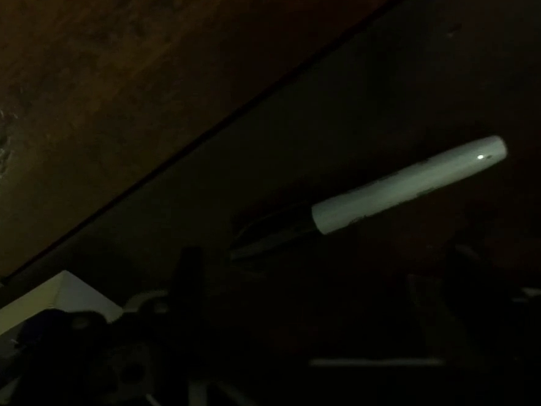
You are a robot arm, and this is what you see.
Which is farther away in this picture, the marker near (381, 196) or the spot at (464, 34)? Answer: The marker near (381, 196).
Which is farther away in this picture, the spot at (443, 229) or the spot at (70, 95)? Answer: The spot at (443, 229).
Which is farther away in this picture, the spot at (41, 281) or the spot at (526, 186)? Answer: The spot at (41, 281).
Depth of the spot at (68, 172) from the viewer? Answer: 22.6 cm.
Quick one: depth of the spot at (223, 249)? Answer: 25.7 cm.
